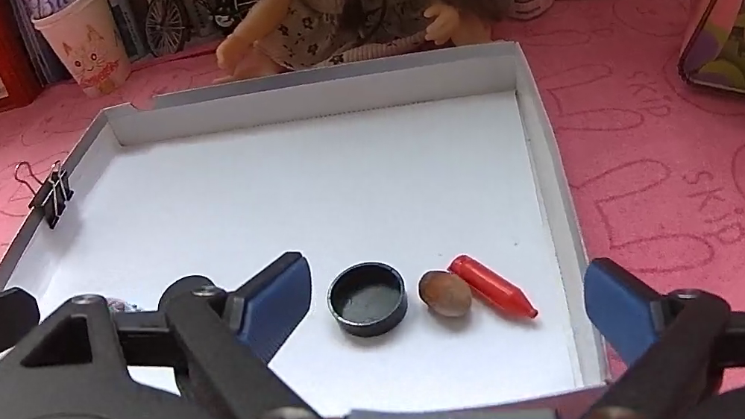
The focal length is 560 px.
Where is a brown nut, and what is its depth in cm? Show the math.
Pixel: (446, 293)
Edges: (419, 294), (472, 294)
Size in the image = 472 - 419 = 53 px
Physical size: about 2.2 cm
Distance = focal length * physical size / size in the image = 560 * 2.2 / 53 = 23.2 cm
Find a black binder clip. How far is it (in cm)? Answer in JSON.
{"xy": [53, 191], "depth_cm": 27.8}
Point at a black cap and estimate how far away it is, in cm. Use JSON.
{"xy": [366, 297], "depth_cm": 23.3}
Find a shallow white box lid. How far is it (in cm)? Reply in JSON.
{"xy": [324, 83], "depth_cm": 34.7}
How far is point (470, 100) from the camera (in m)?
0.35
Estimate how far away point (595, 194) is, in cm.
27.5
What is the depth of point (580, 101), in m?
0.34
